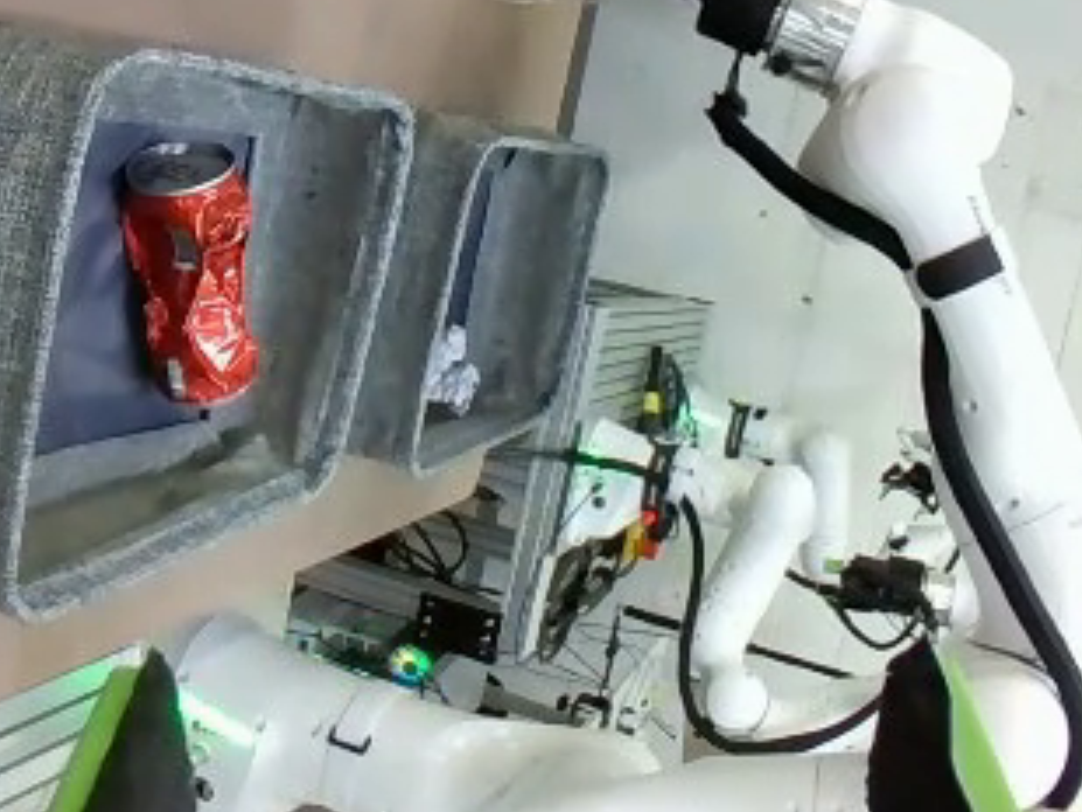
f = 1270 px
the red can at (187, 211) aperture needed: 0.050 m
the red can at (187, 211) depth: 0.554 m
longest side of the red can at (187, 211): 0.126 m
